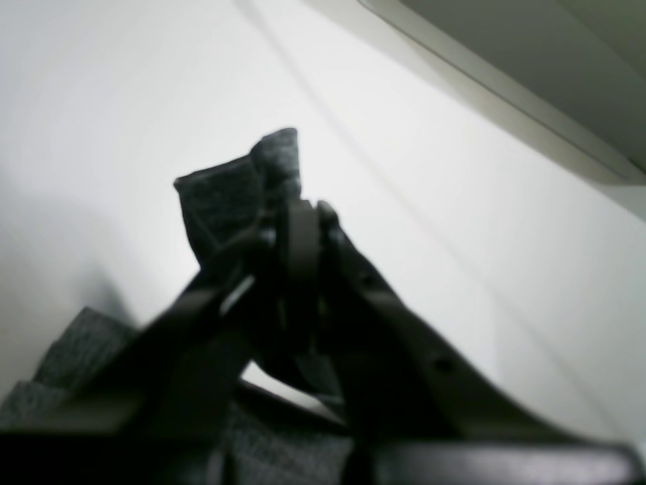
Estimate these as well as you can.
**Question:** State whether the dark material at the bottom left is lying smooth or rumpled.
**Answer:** Rumpled, with folds

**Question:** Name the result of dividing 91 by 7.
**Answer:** Thirteen

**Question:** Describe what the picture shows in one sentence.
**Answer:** A dark gripper, blurred in the foreground, is over dark grey fabric on a pale surface.

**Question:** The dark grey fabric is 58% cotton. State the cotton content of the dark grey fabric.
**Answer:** The dark grey fabric is 58% cotton.

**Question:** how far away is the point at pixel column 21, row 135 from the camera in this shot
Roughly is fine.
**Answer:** approximately 0.23 m

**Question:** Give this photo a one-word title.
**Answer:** Fabric

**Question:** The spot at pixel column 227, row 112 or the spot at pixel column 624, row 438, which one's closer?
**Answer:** the spot at pixel column 227, row 112

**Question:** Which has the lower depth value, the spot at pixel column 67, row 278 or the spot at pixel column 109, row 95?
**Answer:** the spot at pixel column 67, row 278

